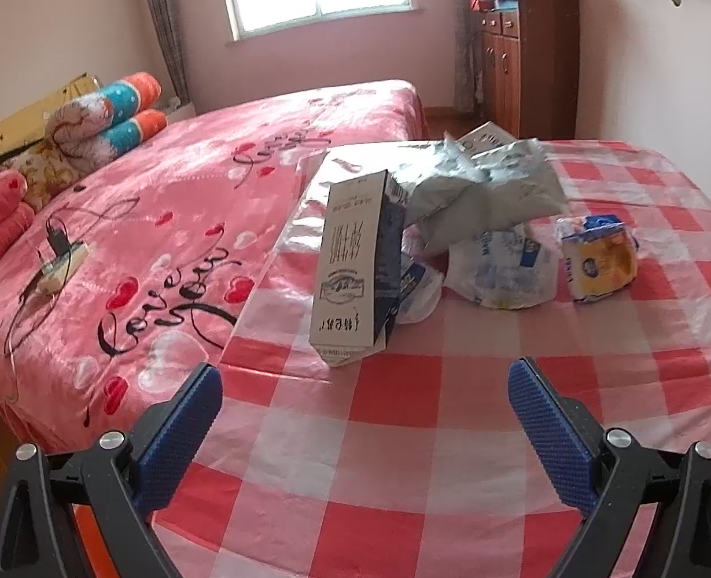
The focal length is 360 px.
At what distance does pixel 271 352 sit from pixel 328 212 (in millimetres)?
118

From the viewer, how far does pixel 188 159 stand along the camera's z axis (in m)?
1.03

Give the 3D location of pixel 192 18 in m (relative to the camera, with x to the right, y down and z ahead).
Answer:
(-1.355, -2.155, 2.030)

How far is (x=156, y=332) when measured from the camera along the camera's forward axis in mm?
443

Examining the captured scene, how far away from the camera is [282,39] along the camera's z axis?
2.16 metres

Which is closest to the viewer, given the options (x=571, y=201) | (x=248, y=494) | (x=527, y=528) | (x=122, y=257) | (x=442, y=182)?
(x=527, y=528)

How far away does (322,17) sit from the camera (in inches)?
80.14

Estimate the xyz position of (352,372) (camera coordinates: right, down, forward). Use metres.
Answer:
(-0.003, 0.059, 0.244)

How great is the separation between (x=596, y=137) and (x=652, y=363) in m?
1.46

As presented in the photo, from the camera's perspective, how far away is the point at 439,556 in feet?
0.48

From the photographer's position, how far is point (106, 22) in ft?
5.21

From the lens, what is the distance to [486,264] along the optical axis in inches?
10.22

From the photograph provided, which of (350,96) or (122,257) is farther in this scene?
(350,96)

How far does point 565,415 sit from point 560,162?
46.6 cm

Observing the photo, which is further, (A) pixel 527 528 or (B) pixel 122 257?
(B) pixel 122 257

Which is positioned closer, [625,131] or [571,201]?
[571,201]

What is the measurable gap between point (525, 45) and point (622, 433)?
5.469 feet

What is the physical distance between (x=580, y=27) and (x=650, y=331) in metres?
1.60

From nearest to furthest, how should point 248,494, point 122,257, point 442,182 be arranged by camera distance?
point 248,494 → point 442,182 → point 122,257

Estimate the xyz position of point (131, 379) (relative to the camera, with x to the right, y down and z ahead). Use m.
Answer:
(-0.283, 0.118, 0.374)

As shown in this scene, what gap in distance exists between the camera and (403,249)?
0.31m

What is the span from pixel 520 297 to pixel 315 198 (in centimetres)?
27.9

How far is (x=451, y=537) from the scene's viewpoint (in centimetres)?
15.3
